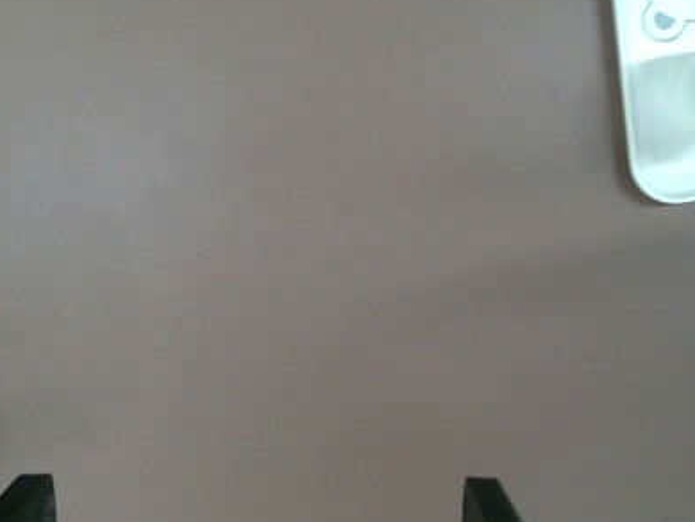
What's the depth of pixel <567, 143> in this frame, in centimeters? approx. 52.1 cm
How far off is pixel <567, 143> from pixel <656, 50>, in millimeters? approx. 90 mm
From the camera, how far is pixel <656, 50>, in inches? approx. 20.2 in
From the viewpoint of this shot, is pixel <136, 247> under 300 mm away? no
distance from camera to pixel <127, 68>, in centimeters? approx. 50.3 cm
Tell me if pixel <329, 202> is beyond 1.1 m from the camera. no
